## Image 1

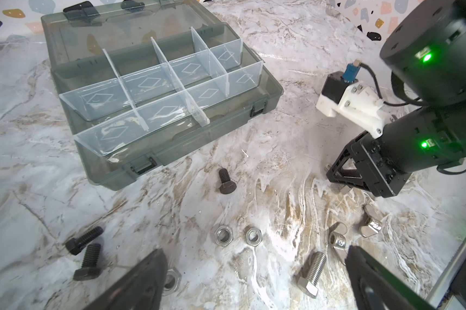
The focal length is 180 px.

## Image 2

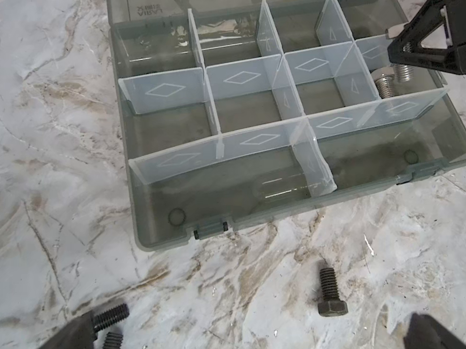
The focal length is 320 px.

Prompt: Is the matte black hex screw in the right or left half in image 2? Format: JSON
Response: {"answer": "right"}

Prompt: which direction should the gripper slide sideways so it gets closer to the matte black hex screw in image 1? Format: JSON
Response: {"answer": "left"}

